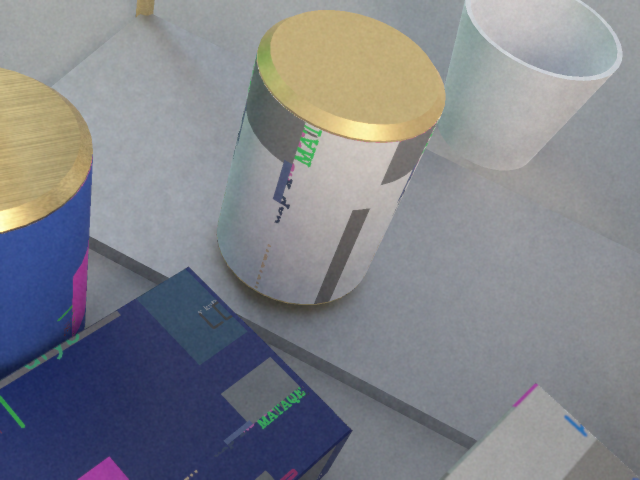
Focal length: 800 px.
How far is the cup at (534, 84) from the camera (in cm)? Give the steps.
Actual span ≈ 7.6 cm
Opposite edges: (450, 64), (589, 97)
Span in pixels = √((589 - 450)² + (97 - 64)²) = 143 px
Depth = focal length × actual span / span in pixels = 800 × 7.6 / 143 = 42.5 cm
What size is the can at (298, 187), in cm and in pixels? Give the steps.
Actual span ≈ 12.5 cm
Opposite edges: (251, 287), (377, 21)
Span in pixels = √((377 - 251)² + (287 - 21)²) = 294 px
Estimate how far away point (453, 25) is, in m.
0.559
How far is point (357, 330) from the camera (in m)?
0.361
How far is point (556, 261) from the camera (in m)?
0.421
